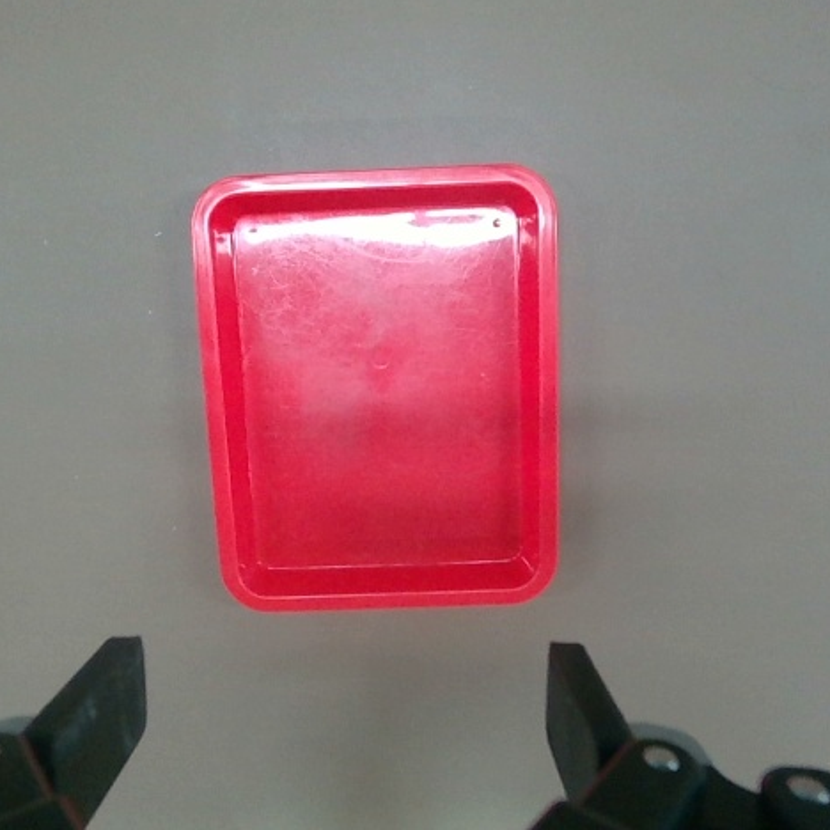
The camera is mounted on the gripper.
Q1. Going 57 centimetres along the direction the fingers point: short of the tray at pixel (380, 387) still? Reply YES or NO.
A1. NO

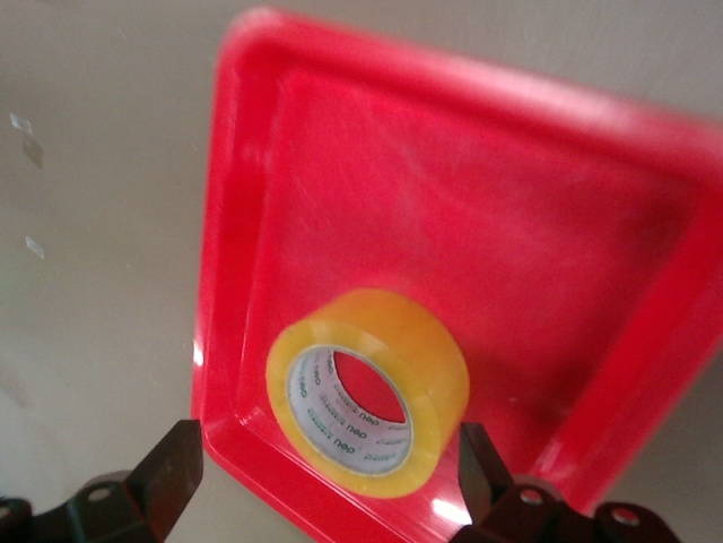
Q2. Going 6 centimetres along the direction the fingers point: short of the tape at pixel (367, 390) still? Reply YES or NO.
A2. YES

